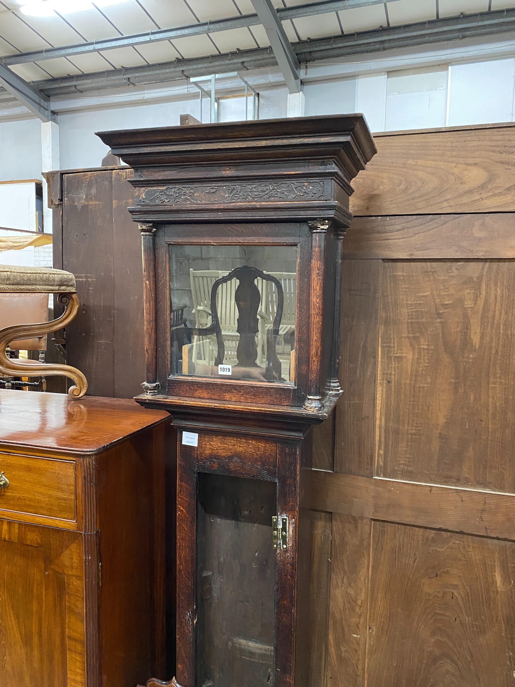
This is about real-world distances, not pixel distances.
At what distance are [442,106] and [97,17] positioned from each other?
8.29 feet

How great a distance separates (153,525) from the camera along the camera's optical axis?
55.6 inches

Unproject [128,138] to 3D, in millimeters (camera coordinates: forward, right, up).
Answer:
(989, -261, 412)

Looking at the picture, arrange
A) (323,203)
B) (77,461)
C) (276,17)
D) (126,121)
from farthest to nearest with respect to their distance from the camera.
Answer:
(126,121) > (276,17) > (77,461) > (323,203)

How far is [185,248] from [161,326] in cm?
18

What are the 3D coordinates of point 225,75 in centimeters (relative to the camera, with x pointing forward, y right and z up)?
(347, -22, 190)

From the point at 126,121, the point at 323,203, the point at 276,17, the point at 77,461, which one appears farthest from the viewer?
the point at 126,121

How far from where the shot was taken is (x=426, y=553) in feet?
4.26

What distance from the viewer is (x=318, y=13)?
3.16m

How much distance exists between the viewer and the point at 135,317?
151cm

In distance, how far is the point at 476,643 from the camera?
4.17 ft

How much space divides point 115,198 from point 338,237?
0.74 meters

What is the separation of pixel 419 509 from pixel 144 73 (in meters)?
4.13

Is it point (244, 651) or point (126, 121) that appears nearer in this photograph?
point (244, 651)

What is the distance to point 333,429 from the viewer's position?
1354 millimetres

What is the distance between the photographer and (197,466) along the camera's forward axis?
1142mm

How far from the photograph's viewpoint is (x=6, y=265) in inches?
51.7

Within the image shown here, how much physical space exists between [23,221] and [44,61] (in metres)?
1.52

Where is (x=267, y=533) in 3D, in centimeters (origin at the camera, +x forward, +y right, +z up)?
(122, 3, -47)

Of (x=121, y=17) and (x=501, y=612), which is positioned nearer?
(x=501, y=612)

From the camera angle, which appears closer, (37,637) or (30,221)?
(37,637)

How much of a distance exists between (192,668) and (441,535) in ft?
2.33

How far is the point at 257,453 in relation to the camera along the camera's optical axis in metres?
1.08
